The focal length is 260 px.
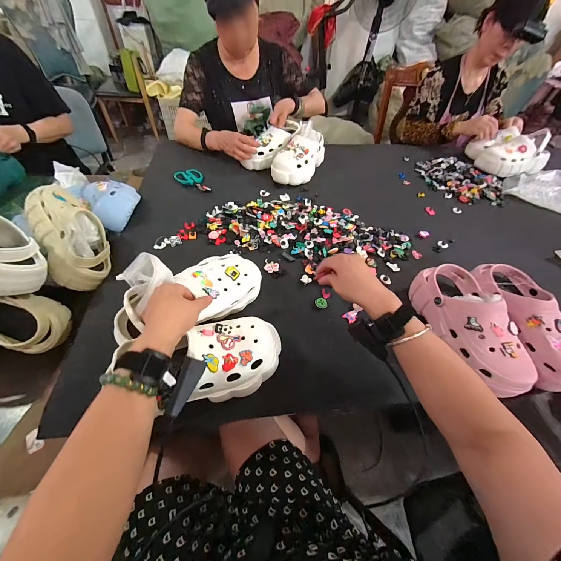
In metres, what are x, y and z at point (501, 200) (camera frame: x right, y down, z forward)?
(0.735, -0.266, 0.847)

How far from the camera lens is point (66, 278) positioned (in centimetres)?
52.9

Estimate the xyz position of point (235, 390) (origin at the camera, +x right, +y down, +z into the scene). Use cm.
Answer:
(-7.0, 17.3, 40.0)

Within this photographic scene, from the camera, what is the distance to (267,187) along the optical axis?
2.709ft

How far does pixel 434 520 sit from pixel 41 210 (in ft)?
3.724

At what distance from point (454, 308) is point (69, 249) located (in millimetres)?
756

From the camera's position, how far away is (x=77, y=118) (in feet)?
4.019

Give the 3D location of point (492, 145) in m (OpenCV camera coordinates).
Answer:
(0.809, -0.515, 0.975)

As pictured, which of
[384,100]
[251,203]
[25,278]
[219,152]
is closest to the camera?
[25,278]

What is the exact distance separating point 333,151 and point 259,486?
3.270ft

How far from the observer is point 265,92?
3.221 feet

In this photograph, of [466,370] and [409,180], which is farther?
[409,180]

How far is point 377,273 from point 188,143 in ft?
2.860

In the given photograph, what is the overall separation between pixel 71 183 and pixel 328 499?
102.2 cm

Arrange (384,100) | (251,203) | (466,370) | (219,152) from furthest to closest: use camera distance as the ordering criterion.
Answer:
(384,100) → (219,152) → (251,203) → (466,370)

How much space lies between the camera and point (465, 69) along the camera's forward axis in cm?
105.8

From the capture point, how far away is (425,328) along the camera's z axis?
0.362 meters

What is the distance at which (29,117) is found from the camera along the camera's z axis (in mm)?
967

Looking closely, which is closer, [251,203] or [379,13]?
[251,203]

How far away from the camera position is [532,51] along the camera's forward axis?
1260mm

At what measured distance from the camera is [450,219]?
0.785 m

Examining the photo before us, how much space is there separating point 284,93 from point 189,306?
3.238 feet

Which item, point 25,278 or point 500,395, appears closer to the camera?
point 500,395
